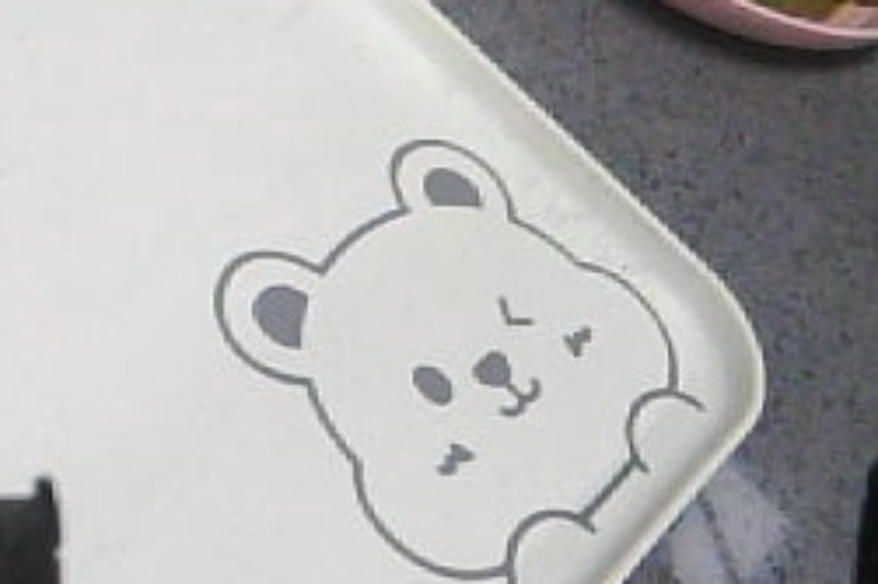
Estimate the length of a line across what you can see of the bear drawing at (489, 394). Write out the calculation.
Actual size ≈ 8.6 cm
Edges: (332, 252), (606, 501)
Size in the image = √((606 − 332)² + (501 − 252)²) = 370 px
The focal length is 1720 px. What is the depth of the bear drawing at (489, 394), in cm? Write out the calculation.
Depth = focal length × actual size ÷ size in the image = 1720 × 8.6 ÷ 370 = 40.0 cm
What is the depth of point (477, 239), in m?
0.43
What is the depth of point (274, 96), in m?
0.44
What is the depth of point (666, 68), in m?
0.53
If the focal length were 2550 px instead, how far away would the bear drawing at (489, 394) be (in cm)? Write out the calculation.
Depth = focal length × actual size ÷ size in the image = 2550 × 8.6 ÷ 370 = 59.3 cm
